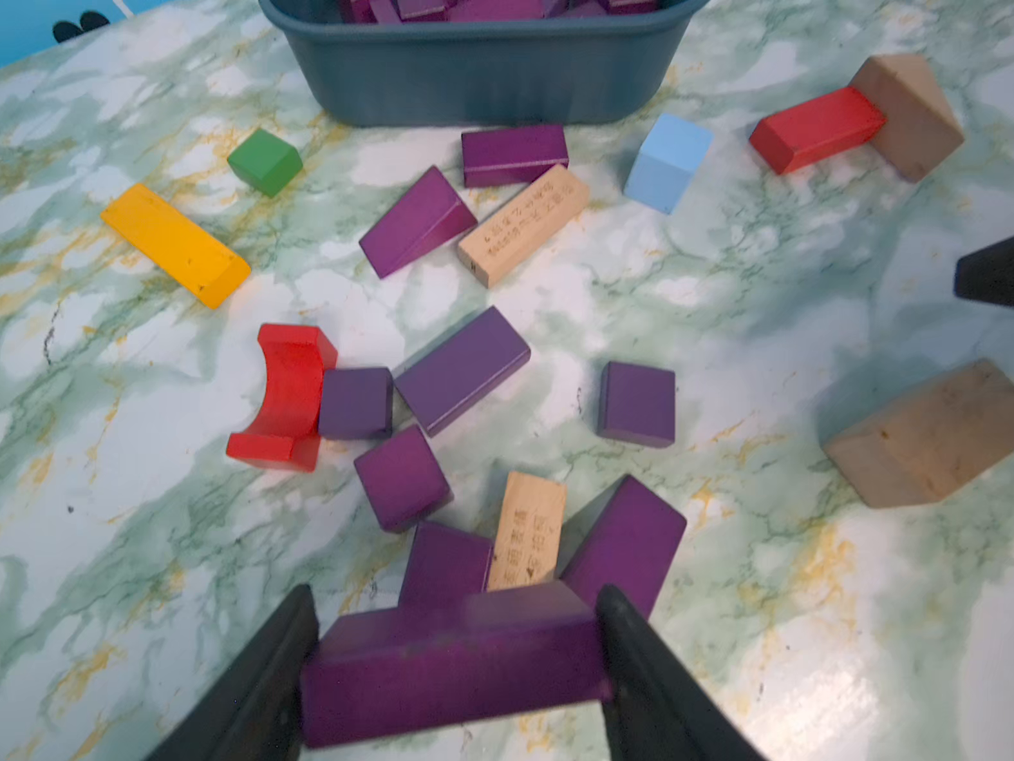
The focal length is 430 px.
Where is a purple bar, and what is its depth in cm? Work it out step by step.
Position in the image: (403, 669)
Edges: (300, 686), (599, 637)
Size in pixels = √((599 - 300)² + (686 - 637)²) = 303 px
Physical size ≈ 5.8 cm
Depth = focal length · physical size / size in pixels = 430 · 5.8 / 303 = 8.2 cm
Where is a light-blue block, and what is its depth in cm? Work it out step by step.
Position in the image: (673, 149)
Edges: (640, 149), (692, 175)
Size in pixels = √((692 - 640)² + (175 - 149)²) = 58 px
Physical size ≈ 2.9 cm
Depth = focal length · physical size / size in pixels = 430 · 2.9 / 58 = 21.5 cm
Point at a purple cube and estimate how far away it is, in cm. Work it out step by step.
Position in the image: (450, 554)
Edges: (408, 561), (486, 580)
Size in pixels = √((486 - 408)² + (580 - 561)²) = 80 px
Physical size ≈ 2.9 cm
Depth = focal length · physical size / size in pixels = 430 · 2.9 / 80 = 15.6 cm
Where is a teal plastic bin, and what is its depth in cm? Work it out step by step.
Position in the image: (553, 71)
Edges: (299, 63), (669, 63)
Size in pixels = 669 - 299 = 370 px
Physical size ≈ 20.4 cm
Depth = focal length · physical size / size in pixels = 430 · 20.4 / 370 = 23.7 cm
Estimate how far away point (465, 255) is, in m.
0.23
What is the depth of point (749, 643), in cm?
16.8
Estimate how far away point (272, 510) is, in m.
0.20
